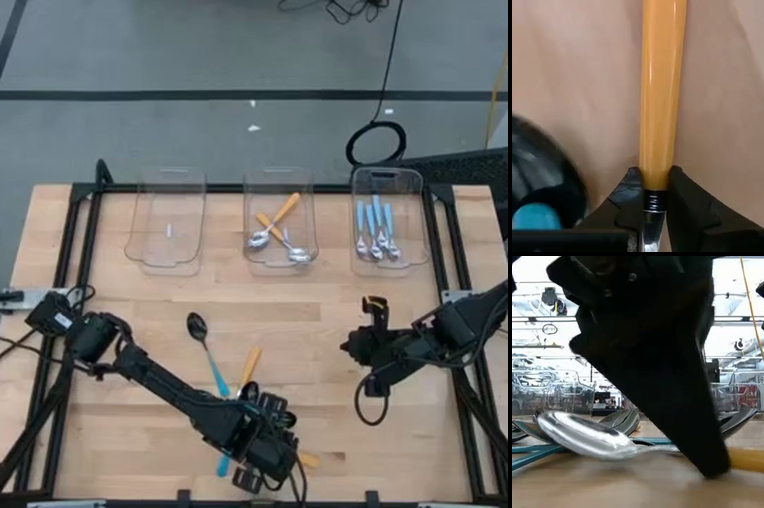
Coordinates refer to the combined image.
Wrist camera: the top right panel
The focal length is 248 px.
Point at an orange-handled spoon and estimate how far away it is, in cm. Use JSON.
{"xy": [662, 92], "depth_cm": 10.1}
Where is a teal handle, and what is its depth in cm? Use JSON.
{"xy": [536, 217], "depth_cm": 9.9}
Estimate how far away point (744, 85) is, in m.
0.106
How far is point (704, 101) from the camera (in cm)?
10.8
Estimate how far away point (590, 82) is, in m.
0.115
